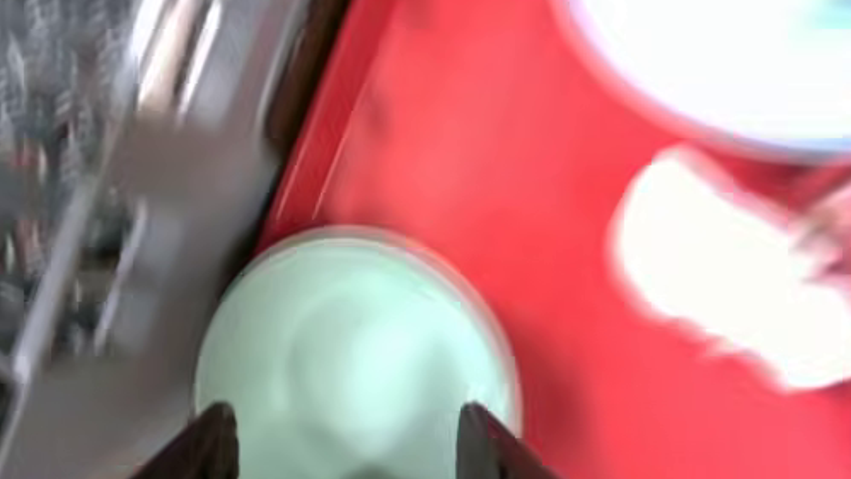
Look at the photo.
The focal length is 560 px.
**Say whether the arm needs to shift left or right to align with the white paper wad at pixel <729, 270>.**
right

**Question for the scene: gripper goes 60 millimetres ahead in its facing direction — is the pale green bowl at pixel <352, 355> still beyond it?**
Yes.

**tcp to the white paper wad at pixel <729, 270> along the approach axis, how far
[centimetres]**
7.9

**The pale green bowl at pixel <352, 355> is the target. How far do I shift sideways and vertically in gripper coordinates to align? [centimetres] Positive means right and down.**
0.2, 8.1

